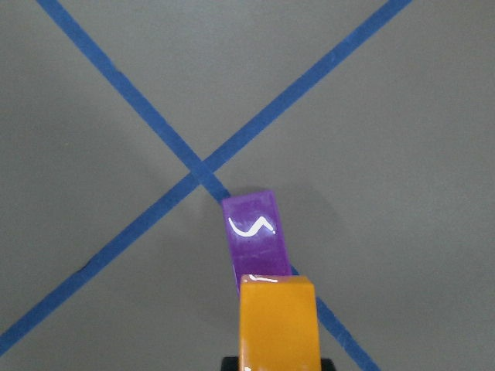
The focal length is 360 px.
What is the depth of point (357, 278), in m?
0.230
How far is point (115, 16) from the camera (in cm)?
22.2
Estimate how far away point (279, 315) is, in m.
0.142
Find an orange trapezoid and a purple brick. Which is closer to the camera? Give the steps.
Orange trapezoid: at (278, 320), depth: about 14.1 cm
Purple brick: at (255, 240), depth: about 19.5 cm
Comparison: 14.1 < 19.5
Closer: orange trapezoid
